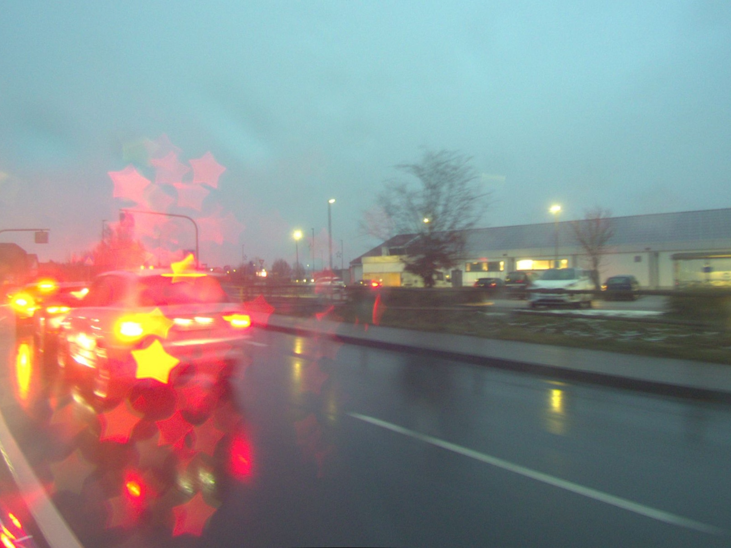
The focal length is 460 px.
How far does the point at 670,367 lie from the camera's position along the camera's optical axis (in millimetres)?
7502

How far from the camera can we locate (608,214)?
30.8 metres

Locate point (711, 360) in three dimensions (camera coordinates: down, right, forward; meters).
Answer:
(1.34, 5.52, 7.52)

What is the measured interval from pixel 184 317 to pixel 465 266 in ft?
55.4

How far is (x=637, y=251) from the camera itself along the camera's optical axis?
40.4 m

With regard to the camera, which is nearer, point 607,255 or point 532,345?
point 532,345

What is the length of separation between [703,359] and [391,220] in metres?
14.8

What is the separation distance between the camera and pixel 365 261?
2245 inches

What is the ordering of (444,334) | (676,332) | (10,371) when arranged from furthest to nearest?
(676,332) → (444,334) → (10,371)

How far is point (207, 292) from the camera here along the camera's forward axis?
566 cm

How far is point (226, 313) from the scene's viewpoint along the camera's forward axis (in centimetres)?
567

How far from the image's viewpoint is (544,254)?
4491 centimetres

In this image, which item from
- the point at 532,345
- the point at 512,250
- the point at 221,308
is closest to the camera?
the point at 221,308

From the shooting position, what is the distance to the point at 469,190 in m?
20.1

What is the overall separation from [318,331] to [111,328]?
7.82m

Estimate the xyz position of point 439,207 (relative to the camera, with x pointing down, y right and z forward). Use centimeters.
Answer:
(-277, 315, 1959)

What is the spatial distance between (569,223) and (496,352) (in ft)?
87.9

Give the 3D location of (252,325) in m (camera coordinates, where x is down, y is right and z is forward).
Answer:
(0.66, -1.48, 5.93)

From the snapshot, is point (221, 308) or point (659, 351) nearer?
point (221, 308)

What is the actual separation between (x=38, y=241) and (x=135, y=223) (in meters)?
11.4

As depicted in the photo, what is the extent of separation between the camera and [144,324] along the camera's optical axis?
5.22 meters

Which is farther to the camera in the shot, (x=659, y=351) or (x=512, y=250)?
(x=512, y=250)

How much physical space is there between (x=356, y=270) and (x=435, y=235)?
45.2 metres
